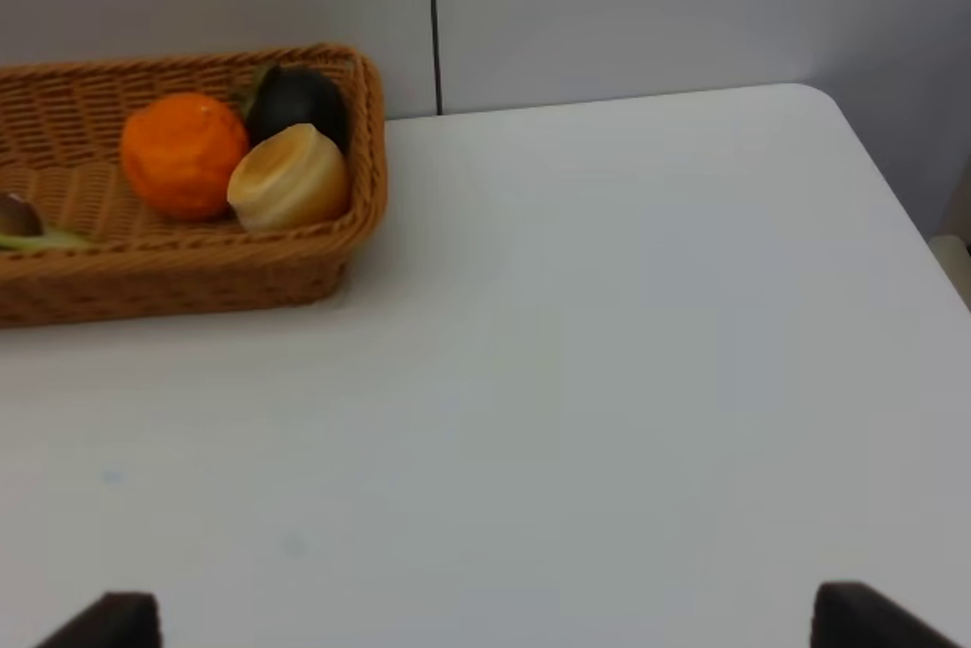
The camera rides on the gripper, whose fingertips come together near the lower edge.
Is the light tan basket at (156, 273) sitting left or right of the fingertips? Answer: Left
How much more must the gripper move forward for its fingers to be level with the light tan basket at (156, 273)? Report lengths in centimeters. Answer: Approximately 37.0 centimeters
